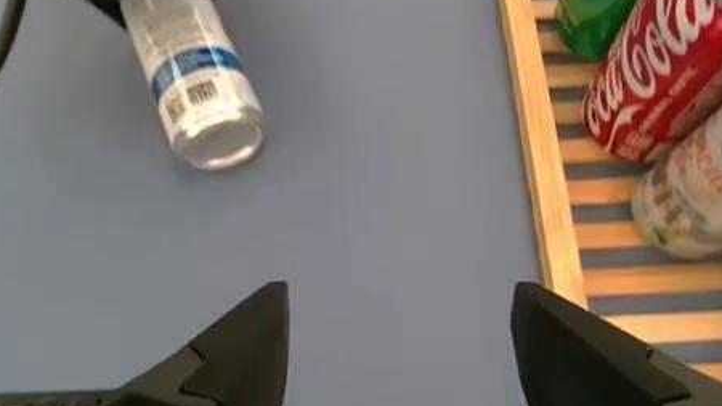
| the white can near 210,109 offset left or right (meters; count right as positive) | -0.091 |
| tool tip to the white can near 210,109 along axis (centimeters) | 18.9 |
